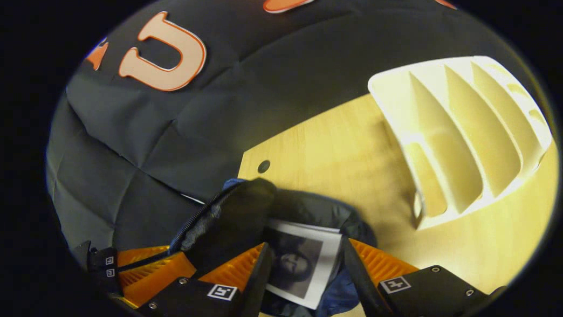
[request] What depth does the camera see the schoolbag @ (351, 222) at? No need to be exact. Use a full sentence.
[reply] The camera depth at the schoolbag @ (351, 222) is 26 cm.
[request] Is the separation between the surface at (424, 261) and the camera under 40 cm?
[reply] Yes
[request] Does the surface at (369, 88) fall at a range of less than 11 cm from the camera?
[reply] No
